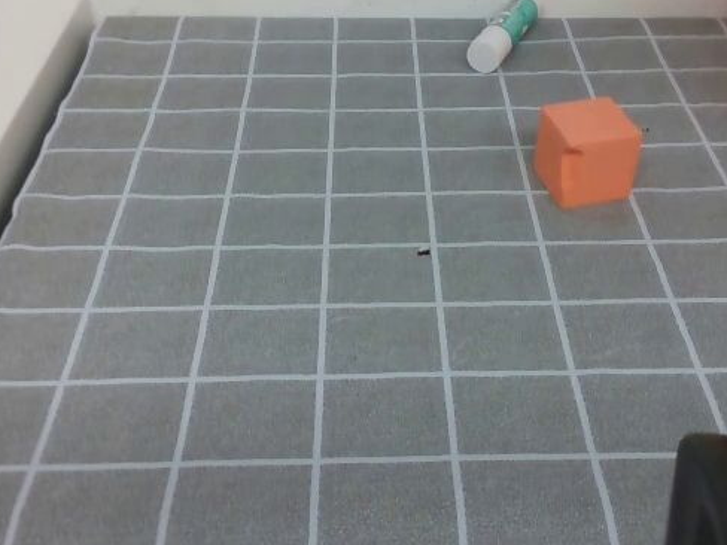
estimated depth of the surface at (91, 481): 12.4 inches
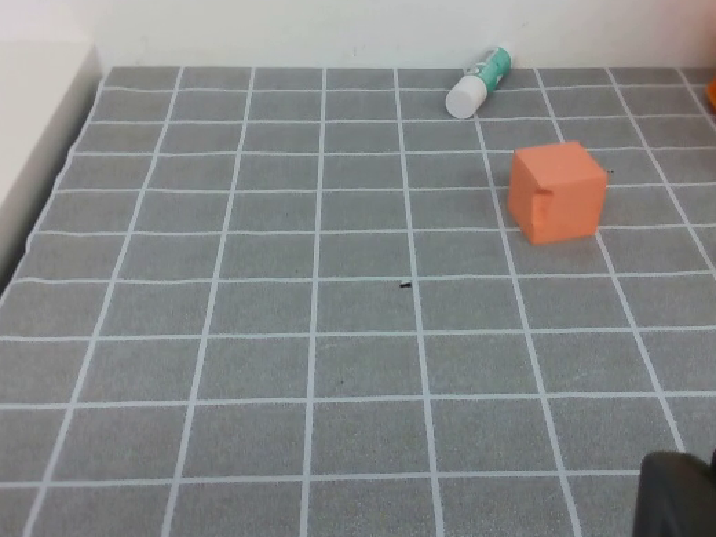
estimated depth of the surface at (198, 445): 12.9 inches
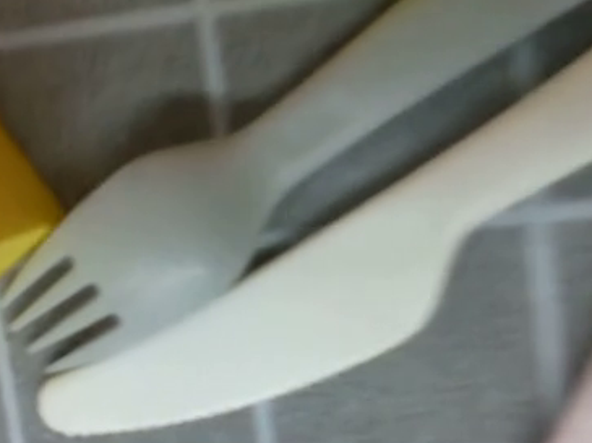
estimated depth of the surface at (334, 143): 6.1 inches
